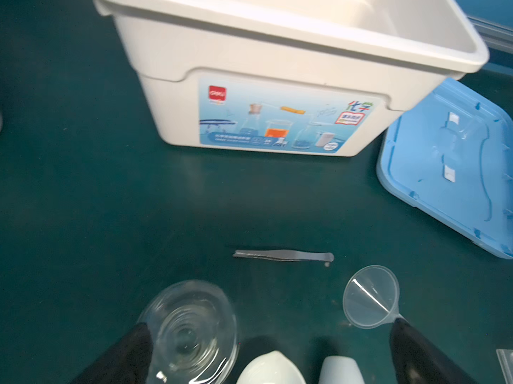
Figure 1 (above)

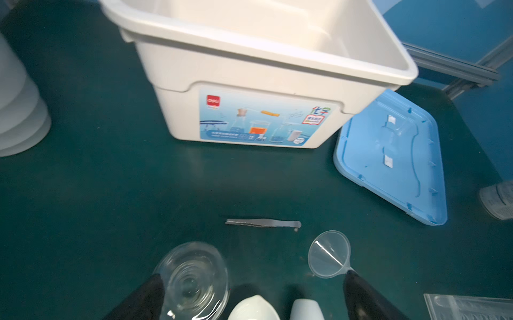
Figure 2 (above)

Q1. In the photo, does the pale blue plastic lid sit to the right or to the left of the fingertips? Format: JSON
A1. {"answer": "right"}

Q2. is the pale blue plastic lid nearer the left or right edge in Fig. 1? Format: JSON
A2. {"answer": "right"}

